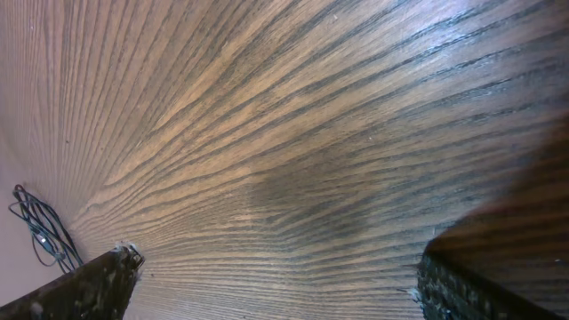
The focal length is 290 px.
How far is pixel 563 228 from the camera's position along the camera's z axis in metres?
0.070

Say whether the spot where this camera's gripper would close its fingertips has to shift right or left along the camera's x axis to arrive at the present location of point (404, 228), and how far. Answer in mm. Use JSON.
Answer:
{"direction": "right", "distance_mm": 41}

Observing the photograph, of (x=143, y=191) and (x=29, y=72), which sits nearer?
(x=143, y=191)

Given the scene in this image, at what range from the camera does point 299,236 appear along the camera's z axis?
13.0 centimetres

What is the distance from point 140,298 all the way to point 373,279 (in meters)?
0.341

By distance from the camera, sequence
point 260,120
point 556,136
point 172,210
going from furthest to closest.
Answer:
point 172,210
point 260,120
point 556,136

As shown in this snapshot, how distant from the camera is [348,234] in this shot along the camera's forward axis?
112 mm

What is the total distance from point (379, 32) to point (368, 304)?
104 mm

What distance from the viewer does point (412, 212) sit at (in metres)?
0.092

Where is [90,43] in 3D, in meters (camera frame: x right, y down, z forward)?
(-0.123, -0.074, 0.183)

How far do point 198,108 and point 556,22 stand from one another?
0.126 metres

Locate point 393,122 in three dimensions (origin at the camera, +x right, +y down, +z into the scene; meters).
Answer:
(0.033, -0.011, 0.085)

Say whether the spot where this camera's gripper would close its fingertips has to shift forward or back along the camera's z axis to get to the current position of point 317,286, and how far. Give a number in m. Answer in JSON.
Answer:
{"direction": "forward", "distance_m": 0.041}

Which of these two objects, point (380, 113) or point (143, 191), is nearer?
point (380, 113)

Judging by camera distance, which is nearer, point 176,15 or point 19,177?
point 176,15

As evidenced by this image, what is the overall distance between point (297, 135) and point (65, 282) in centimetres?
8.0

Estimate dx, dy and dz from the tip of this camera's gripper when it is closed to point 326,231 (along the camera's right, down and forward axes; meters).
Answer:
(0.019, -0.005, 0.024)

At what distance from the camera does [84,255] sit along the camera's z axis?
467mm

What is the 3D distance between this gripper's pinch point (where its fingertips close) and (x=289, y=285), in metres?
0.062

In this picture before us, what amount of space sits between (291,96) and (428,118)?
0.152 feet

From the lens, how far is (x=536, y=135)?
0.218ft

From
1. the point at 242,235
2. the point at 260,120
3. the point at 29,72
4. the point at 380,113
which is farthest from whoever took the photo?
the point at 29,72

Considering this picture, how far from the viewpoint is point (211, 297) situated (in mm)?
218

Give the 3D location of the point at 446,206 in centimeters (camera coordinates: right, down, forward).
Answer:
(4.9, 1.4, 8.5)

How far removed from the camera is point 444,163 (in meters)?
0.081

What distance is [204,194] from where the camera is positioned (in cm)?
16.6
